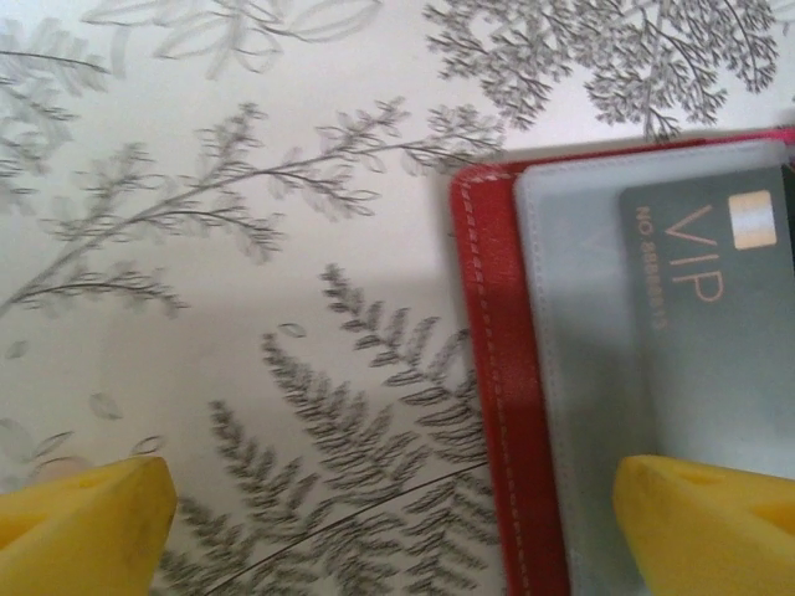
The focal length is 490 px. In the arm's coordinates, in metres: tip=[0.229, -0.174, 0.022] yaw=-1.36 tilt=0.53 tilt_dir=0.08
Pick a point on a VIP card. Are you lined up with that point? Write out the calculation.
VIP card: pixel (721, 298)
Spot straight below the gripper: (406, 461)
Gap right in the image ≈ 0.065 m
Gap up in the image ≈ 0.034 m
Image right, in the arm's axes = (cos(yaw), sin(yaw)) = (cos(-1.36), sin(-1.36)) = (0.209, -0.978)
Image up, in the arm's axes = (-sin(yaw), cos(yaw)) = (0.978, 0.209)
Move = gap right × image right + gap up × image up = 0.065 × (0.209, -0.978) + 0.034 × (0.978, 0.209) = (0.047, -0.056) m
New position = tip + move = (0.229, -0.174) + (0.047, -0.056) = (0.276, -0.230) m
Length of the move = √(0.047² + (-0.056)²) = 0.073 m
Lined up (within 0.02 m)? 0.073 ≥ 0.02, so no
